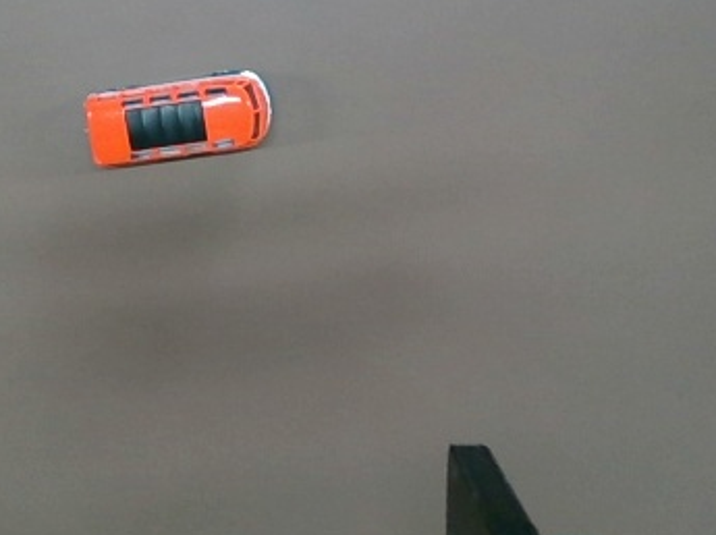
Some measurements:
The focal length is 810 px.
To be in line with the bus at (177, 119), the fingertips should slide 4.6 cm to the left.
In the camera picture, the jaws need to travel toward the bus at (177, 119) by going up.
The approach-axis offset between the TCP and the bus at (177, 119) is 36.3 cm.
